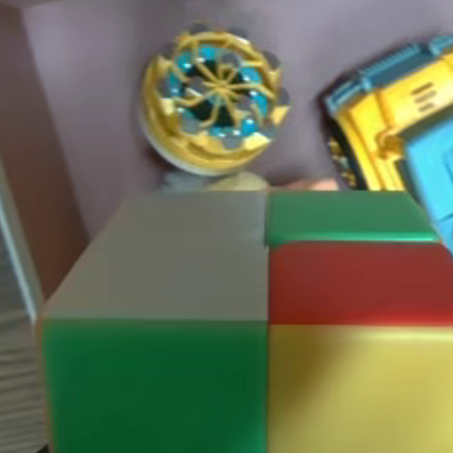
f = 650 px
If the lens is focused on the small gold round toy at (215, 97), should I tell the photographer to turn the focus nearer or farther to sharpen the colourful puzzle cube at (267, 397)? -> nearer
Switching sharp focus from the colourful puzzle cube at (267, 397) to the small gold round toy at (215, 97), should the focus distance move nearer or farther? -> farther
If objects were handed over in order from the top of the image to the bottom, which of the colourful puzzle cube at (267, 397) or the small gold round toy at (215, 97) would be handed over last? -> the colourful puzzle cube
